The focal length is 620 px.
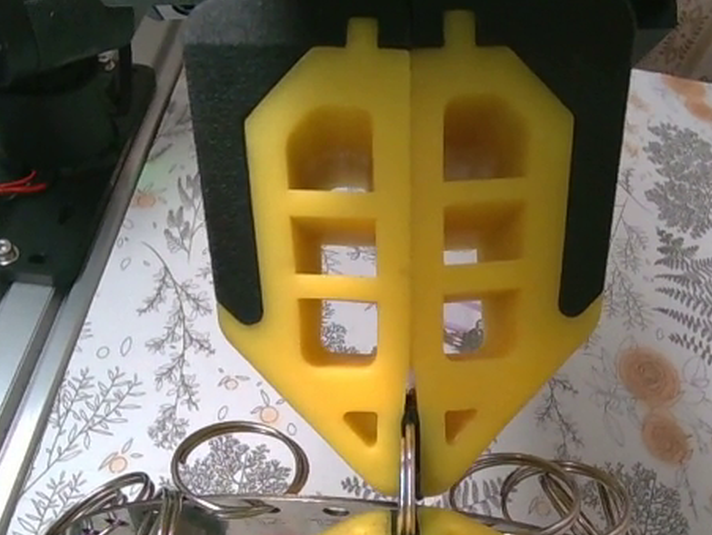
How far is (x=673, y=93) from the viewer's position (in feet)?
1.88

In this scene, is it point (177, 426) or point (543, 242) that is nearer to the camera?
point (543, 242)

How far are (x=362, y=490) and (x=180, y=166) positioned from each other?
243mm

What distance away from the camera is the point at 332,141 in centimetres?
8.1

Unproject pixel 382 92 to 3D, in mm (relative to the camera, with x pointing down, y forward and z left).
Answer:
(-20, 73, -3)

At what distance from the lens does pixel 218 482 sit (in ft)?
0.93

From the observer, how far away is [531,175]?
0.248ft

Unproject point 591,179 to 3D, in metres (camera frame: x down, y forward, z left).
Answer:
(-0.011, 0.076, -0.029)

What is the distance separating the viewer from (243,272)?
0.08 meters

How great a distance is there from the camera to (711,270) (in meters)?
0.42

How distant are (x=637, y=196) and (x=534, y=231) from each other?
43.6cm

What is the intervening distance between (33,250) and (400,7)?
32.6 cm

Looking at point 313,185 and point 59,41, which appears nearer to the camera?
point 313,185

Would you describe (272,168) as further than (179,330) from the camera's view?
No

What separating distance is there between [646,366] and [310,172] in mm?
338

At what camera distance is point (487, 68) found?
0.07 metres

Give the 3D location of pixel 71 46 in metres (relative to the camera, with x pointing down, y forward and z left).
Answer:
(-0.106, 0.312, 0.137)

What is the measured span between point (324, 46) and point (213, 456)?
254 mm

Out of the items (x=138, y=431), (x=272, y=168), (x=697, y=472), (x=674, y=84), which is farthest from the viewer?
(x=674, y=84)

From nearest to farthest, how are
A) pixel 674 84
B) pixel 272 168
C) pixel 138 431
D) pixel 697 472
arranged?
pixel 272 168
pixel 138 431
pixel 697 472
pixel 674 84

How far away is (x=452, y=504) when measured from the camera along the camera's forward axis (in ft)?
0.90

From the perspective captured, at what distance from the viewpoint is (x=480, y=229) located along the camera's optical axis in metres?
0.09
